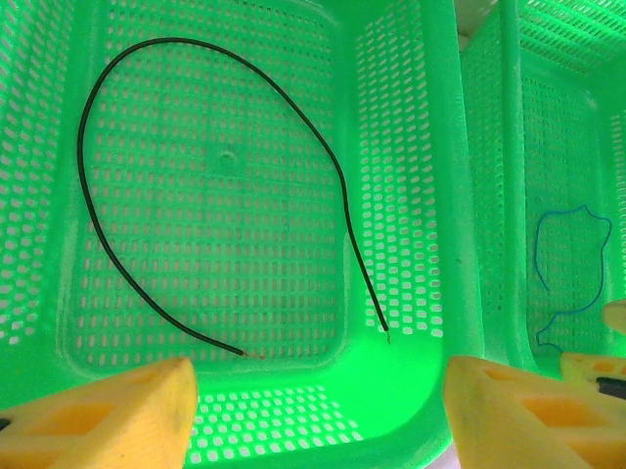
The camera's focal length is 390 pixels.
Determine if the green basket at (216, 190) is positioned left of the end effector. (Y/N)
Y
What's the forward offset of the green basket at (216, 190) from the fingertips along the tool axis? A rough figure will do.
~188 mm
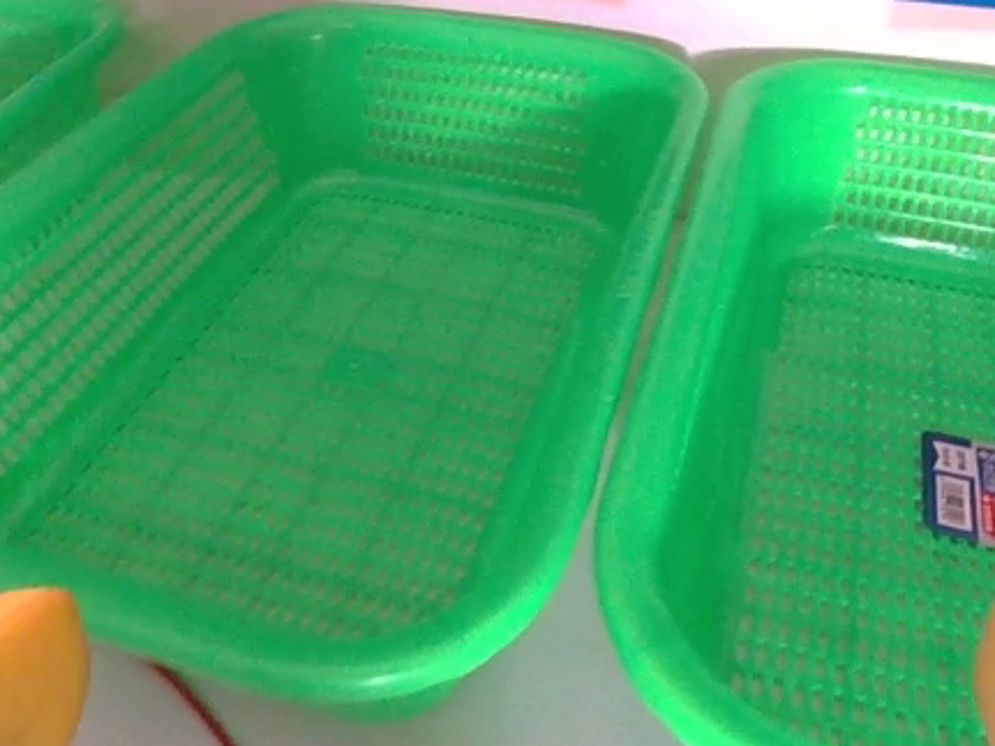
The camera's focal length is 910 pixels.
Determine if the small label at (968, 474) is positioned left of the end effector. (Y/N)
N
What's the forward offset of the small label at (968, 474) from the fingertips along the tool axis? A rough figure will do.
~235 mm
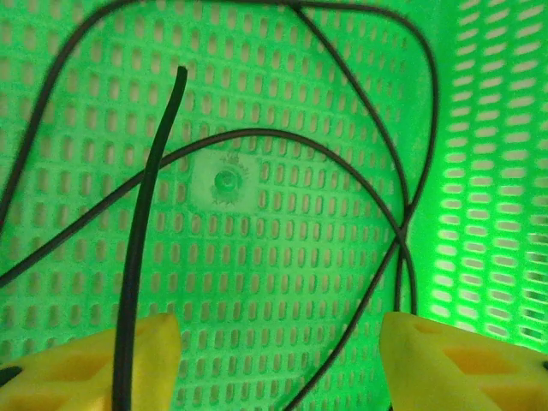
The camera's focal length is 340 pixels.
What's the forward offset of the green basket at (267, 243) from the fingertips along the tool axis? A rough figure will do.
~52 mm
